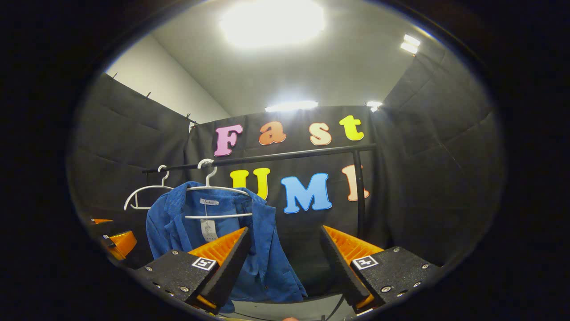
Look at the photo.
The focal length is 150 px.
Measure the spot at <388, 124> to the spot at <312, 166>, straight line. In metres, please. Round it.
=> ~0.71 m.
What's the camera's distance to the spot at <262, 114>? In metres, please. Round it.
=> ~1.16 m.
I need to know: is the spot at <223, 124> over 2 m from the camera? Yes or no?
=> No.
